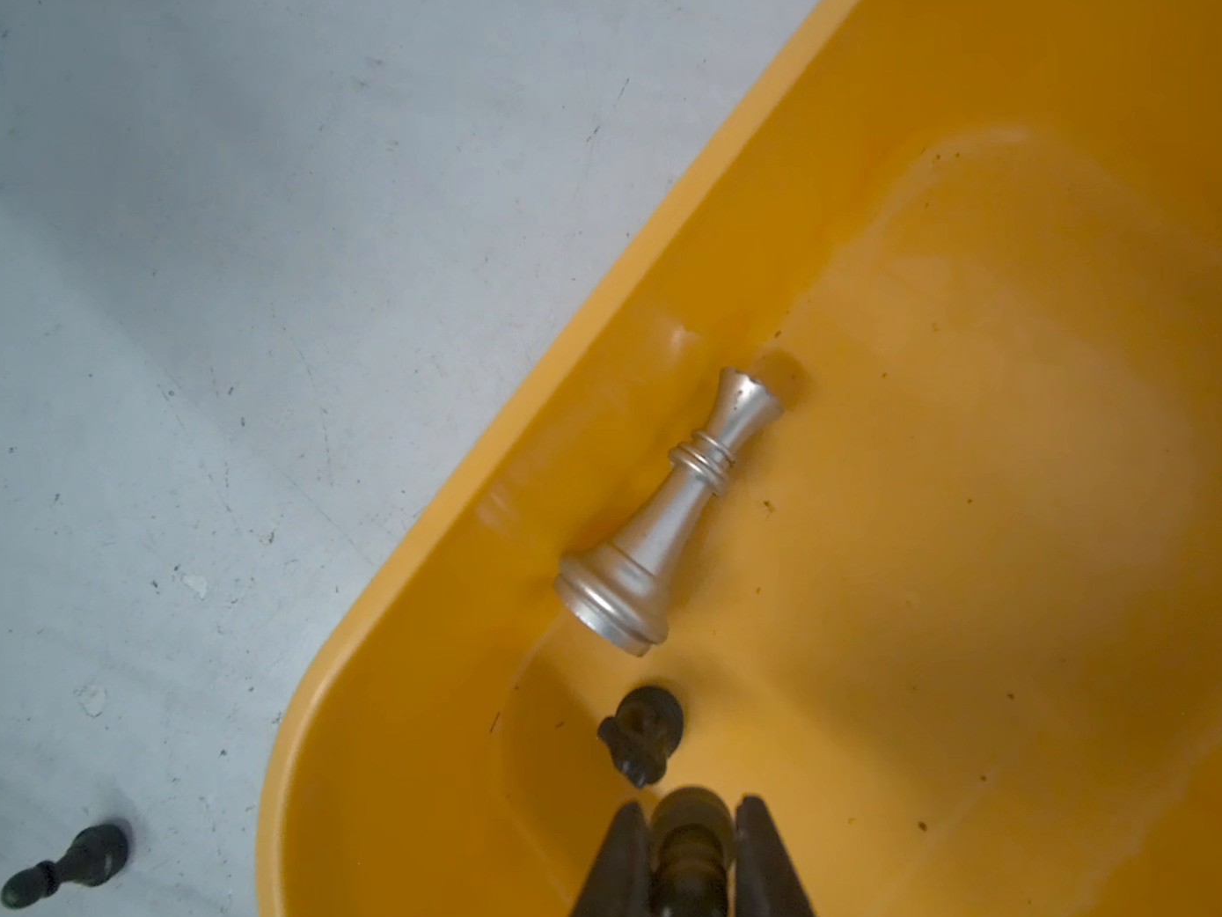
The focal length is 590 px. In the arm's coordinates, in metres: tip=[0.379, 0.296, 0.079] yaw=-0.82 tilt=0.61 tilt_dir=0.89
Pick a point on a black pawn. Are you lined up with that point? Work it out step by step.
Black pawn: at (688, 884)
Going straight down, the gripper lands at: (689, 836)
Error right in the picture ≈ 0.001 m
Error up in the picture ≈ -0.002 m
Picture right, in the arm's axes = (cos(yaw), sin(yaw)) = (cos(-0.82), sin(-0.82)) = (0.682, -0.731)
Picture up, in the arm's axes = (-sin(yaw), cos(yaw)) = (0.731, 0.682)
Move = error right * picture right + error up * picture up = 0.001 * (0.682, -0.731) + (-0.002) * (0.731, 0.682) = (-0.001, -0.002) m
Target = tip + move = (0.379, 0.296) + (-0.001, -0.002) = (0.378, 0.294) m
Distance to move = sqrt((-0.001)^2 + (-0.002)^2) = 0.002 m
Lined up (within 0.02 m)? 0.002 < 0.02, so yes
